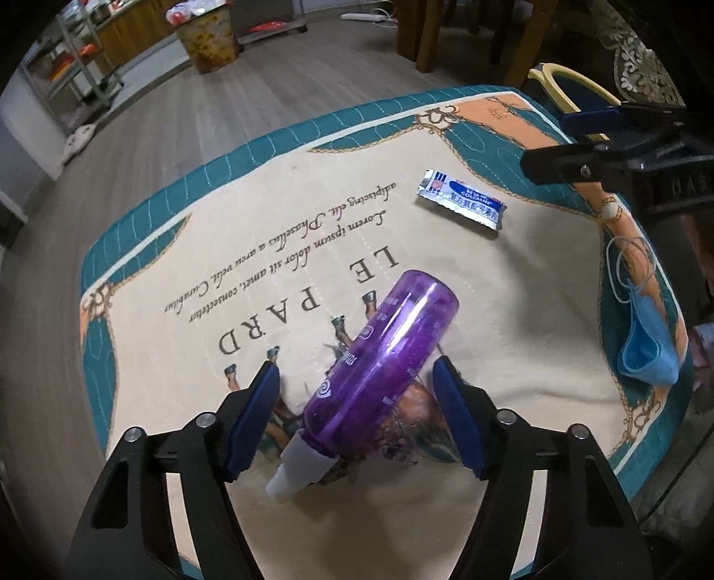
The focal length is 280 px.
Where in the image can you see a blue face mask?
[646,338]

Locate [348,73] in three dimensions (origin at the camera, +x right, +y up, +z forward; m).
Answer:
(-0.028, 0.630, 0.598)

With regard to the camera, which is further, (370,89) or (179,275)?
(370,89)

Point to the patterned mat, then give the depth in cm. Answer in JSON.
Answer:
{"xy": [512, 357], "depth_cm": 13.0}

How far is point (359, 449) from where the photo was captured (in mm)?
119

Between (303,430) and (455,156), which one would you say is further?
(455,156)

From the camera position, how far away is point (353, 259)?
151 mm

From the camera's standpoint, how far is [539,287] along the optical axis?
14.1cm

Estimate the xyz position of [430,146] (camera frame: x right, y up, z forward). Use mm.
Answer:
(54, 110, 178)

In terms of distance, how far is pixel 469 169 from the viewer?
0.170 meters

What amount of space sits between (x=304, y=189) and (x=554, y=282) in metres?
0.172

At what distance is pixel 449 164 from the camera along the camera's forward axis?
6.77 inches

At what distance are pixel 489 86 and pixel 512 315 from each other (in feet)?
0.841

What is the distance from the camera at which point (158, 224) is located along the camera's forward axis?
0.530 ft

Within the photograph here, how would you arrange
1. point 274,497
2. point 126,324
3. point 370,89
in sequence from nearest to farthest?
point 274,497 → point 126,324 → point 370,89

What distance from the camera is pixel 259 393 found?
9.3 centimetres

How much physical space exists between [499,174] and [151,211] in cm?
26.7

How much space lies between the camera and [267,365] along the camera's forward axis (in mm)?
109

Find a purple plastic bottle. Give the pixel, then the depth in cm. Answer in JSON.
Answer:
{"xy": [379, 370], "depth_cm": 10.5}

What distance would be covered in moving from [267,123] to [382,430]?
658 mm
